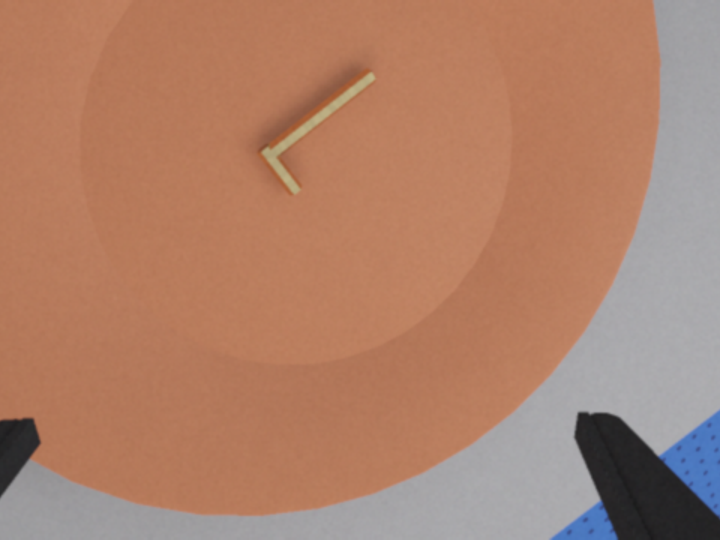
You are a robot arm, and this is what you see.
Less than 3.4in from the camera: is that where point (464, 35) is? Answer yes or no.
no
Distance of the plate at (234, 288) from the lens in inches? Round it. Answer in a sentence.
That's 7in.
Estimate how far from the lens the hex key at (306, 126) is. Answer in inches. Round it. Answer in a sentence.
The hex key at (306, 126) sits about 7in away.
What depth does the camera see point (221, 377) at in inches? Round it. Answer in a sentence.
I'd say 8in.
